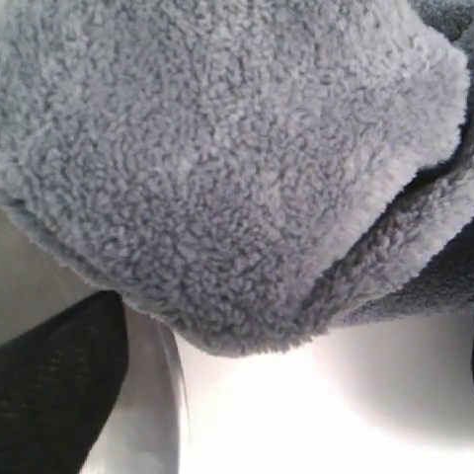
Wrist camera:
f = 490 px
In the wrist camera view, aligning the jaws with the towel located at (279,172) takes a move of 0.2 in left and 1.8 in up.
